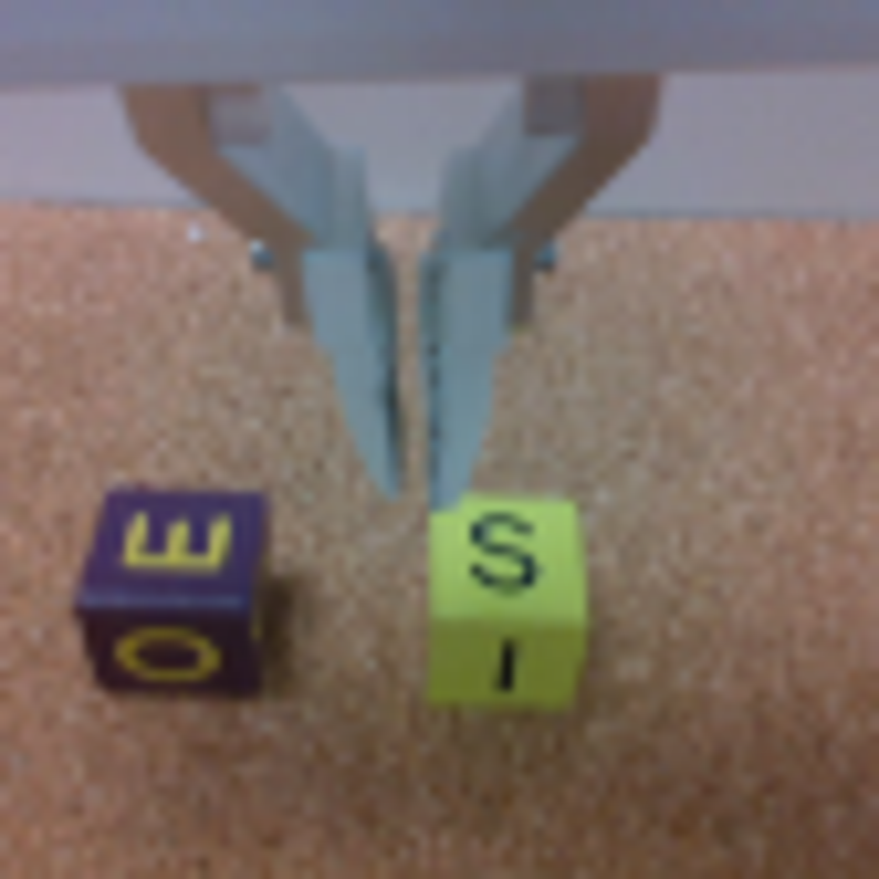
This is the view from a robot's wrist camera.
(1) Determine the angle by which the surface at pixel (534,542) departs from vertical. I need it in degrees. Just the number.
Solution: 90
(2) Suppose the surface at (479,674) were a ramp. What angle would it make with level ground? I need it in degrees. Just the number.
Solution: 88
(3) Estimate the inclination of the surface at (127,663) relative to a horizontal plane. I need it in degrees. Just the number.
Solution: 88
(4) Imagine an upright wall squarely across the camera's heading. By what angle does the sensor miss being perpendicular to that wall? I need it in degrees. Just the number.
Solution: 44
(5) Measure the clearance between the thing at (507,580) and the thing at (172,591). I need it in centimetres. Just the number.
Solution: 4
